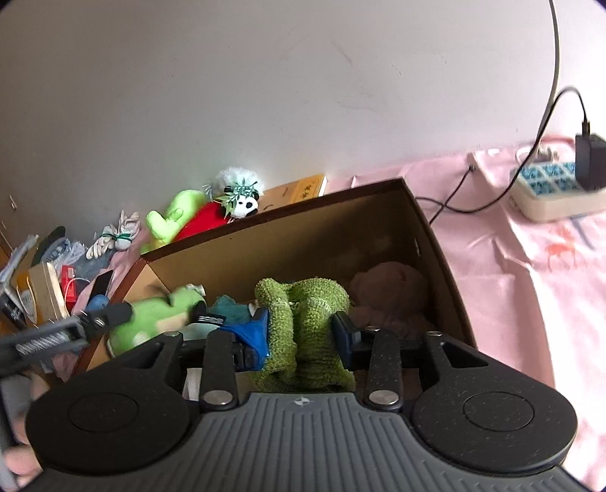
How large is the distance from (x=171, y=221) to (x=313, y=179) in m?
0.306

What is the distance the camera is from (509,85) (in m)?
0.343

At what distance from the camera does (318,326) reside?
12.6cm

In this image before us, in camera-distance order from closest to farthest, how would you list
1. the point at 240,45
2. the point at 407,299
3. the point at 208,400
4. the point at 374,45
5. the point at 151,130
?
the point at 208,400 < the point at 407,299 < the point at 374,45 < the point at 240,45 < the point at 151,130

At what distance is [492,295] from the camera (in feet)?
0.746

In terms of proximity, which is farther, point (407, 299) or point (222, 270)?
point (222, 270)

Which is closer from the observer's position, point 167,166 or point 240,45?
point 240,45

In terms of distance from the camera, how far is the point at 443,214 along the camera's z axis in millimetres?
347

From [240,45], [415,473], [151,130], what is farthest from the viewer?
[151,130]

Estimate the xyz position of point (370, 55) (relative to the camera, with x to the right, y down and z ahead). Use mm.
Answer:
(113, -321, 387)

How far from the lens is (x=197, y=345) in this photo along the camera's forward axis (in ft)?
0.284

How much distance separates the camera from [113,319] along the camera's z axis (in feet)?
0.542

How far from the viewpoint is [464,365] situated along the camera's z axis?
0.069 m

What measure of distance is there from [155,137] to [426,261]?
24.75 inches

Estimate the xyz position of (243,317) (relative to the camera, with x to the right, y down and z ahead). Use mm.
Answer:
(-59, 70, 270)

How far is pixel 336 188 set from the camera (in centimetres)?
52.1

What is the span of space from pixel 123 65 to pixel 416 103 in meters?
0.632

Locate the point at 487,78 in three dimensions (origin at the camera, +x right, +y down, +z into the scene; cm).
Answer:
(32.6, -29.6, 35.2)

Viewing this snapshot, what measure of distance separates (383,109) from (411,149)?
0.092m

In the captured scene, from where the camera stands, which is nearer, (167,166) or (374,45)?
(374,45)

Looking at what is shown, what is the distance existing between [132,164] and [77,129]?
254mm

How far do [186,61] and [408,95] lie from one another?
1.413 feet

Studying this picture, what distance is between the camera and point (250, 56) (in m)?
0.423
